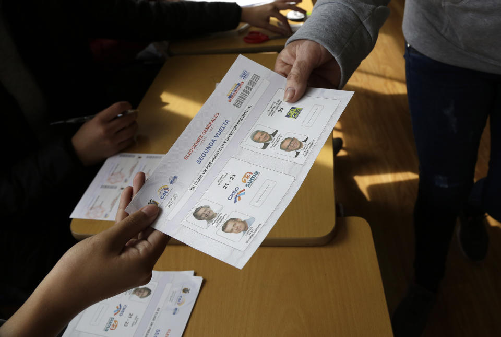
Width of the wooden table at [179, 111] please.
~41.2 centimeters
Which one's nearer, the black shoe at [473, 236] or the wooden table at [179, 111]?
the wooden table
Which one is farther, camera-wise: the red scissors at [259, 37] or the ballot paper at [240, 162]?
the red scissors
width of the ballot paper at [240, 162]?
~19.6 centimeters
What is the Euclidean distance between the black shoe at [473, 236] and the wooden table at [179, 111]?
~72.6 centimeters
